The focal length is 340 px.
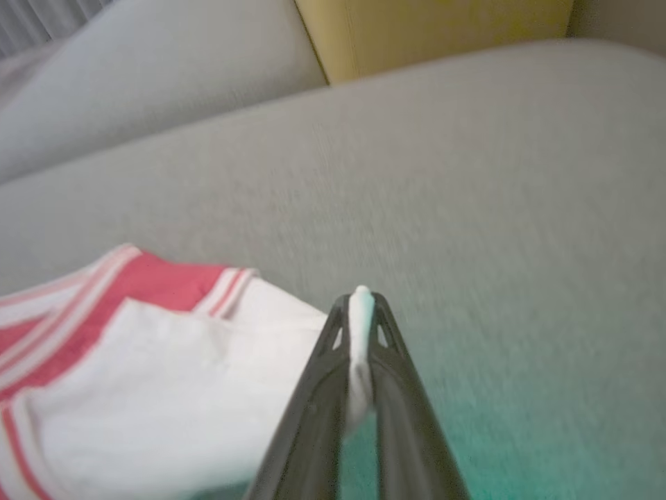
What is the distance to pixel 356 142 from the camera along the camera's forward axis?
235 millimetres

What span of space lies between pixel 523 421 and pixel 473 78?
10.39 inches

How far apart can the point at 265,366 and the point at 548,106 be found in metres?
0.243

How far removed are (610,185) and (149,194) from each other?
0.276 meters

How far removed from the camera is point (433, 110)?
0.247 metres

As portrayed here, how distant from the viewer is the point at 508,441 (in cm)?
10.5

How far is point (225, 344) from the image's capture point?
4.82 inches

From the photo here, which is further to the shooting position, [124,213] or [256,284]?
[124,213]

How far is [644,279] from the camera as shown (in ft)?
0.427

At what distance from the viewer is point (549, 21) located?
0.410 meters

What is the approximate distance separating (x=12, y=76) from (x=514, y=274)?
346.7 centimetres

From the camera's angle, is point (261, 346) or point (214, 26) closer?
point (261, 346)

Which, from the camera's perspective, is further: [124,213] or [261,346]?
[124,213]

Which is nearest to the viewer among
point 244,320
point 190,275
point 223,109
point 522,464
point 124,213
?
point 522,464

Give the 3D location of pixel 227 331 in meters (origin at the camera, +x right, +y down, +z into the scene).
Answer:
(-0.039, 0.030, 0.127)

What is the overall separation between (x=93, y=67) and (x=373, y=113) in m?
0.536

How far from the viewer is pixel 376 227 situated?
176 millimetres

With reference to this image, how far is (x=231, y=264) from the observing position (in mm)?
177

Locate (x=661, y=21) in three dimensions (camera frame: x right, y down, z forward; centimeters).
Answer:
(33.6, -23.6, 32.7)

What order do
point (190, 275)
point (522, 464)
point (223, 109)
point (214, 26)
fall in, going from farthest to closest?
1. point (214, 26)
2. point (223, 109)
3. point (190, 275)
4. point (522, 464)

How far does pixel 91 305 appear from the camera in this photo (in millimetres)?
169

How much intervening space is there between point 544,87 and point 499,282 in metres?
0.185

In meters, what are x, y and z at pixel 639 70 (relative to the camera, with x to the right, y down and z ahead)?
(0.237, -0.140, 0.250)
